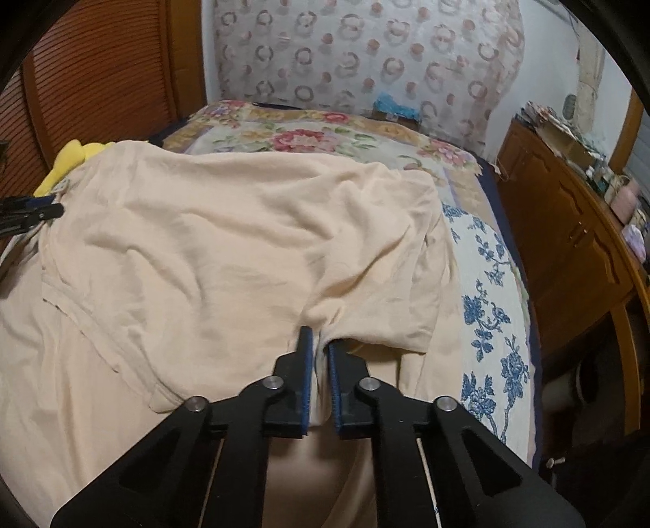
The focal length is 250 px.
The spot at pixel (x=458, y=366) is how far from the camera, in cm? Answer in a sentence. In this image, the depth of the spot at pixel (x=458, y=366) is roughly 12.5 cm.
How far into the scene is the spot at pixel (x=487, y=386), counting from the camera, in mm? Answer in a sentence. The depth of the spot at pixel (x=487, y=386) is 117 mm.
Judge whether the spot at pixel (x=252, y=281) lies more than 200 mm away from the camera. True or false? False
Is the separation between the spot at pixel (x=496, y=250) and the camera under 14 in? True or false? True
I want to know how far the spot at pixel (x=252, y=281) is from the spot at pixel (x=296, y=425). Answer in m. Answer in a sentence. A straight line from the spot at pixel (x=252, y=281) to the spot at pixel (x=296, y=425) would be 0.099 m long.
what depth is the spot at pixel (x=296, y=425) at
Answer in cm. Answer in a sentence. The z-distance from the camera to the spot at pixel (x=296, y=425) is 6.4 cm.
